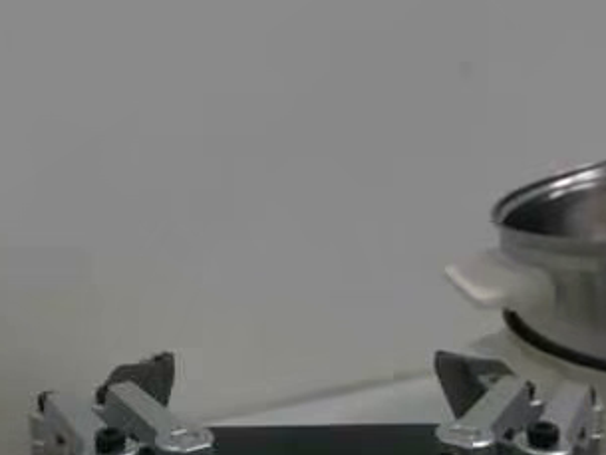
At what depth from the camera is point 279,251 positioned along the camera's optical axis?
2.308 feet

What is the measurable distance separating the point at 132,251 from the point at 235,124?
173 millimetres

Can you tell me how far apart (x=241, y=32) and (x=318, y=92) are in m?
0.099

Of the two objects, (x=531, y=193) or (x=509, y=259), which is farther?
(x=531, y=193)

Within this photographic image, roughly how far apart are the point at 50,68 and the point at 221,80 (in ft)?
0.560

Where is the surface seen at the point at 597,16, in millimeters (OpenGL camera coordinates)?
(304, 219, -684)

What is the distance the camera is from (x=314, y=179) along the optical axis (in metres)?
0.692

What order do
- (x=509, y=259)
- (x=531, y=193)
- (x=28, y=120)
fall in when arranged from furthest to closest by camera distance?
(x=28, y=120) → (x=531, y=193) → (x=509, y=259)

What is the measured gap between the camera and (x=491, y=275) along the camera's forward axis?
0.401m

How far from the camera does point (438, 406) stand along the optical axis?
0.669 metres

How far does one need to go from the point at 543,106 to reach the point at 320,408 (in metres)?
0.401

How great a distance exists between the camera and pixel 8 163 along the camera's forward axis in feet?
2.129

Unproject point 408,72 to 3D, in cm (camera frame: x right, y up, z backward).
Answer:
(10.8, 16.1, -68.0)

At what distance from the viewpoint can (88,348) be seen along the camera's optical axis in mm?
702

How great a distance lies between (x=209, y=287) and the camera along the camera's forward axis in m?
0.703

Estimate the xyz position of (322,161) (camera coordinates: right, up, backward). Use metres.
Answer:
(0.020, 0.069, -0.689)

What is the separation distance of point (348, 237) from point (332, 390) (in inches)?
6.99

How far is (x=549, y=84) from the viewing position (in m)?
0.694

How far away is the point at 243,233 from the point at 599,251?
0.417 m

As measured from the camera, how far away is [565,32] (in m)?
0.685

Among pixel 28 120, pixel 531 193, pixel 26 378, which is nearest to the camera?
pixel 531 193

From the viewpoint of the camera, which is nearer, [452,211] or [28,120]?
[28,120]

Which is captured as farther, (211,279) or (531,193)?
(211,279)
